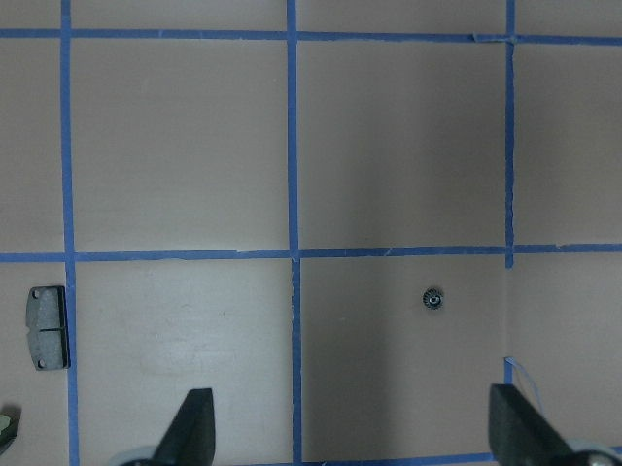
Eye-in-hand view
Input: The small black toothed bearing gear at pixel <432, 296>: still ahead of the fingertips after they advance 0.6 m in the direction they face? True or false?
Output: False
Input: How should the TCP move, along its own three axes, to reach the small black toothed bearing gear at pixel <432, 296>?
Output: Shift 117 mm to the right, 49 mm down and 336 mm forward.
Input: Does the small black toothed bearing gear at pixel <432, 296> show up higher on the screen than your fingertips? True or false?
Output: True.
